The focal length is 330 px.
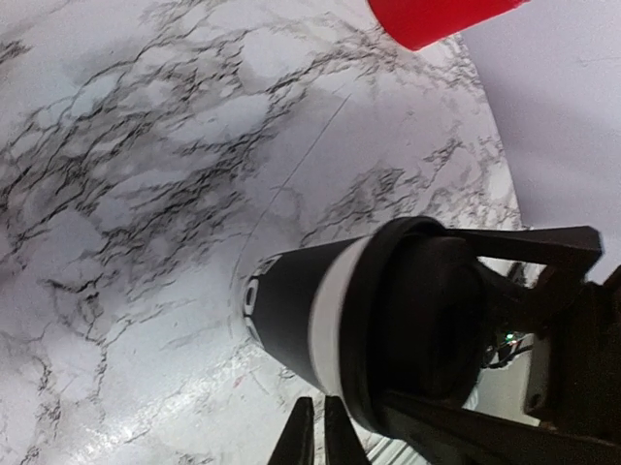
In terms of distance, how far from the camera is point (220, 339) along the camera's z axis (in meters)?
0.183

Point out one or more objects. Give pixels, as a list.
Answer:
- cup [291, 310]

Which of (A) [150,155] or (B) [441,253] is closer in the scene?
(B) [441,253]

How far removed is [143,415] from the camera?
149 mm

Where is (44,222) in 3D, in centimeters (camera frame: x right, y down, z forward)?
(-13.8, -0.8, 12.7)

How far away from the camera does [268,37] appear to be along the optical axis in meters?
0.213

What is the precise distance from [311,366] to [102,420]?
5.18 inches

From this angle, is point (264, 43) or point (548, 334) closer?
point (548, 334)

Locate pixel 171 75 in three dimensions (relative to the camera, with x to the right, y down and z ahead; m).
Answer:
(-0.089, -0.100, 0.170)

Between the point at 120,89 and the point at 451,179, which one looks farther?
the point at 451,179

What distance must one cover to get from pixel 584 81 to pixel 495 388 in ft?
1.690

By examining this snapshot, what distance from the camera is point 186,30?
6.89 inches

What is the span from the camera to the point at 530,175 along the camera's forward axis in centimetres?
51.0

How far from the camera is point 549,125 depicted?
444 millimetres

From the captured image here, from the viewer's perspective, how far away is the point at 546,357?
0.407 feet

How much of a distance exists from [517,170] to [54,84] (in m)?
0.654

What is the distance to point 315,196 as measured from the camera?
0.231 metres

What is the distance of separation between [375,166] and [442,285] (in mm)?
188
